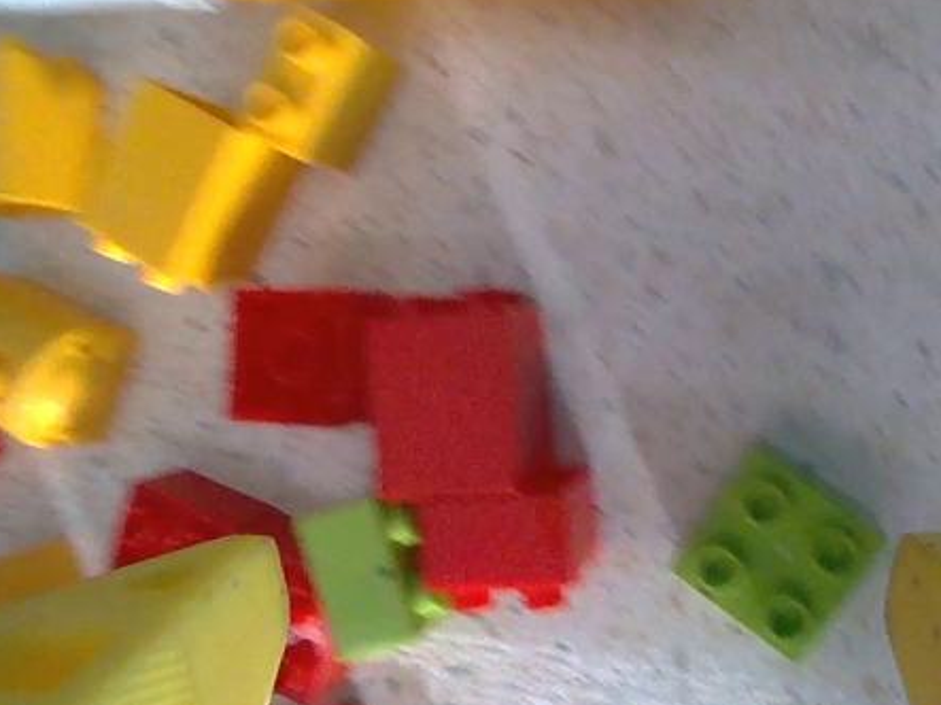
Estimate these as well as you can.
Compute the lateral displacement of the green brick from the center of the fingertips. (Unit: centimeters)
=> With respect to the gripper tips, the lateral displacement of the green brick is 4.0 cm right.
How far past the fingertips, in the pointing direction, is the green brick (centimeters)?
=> Along the tool axis, the green brick sits beyond the tool tip by 5.6 cm.
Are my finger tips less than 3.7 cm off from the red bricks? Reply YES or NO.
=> NO
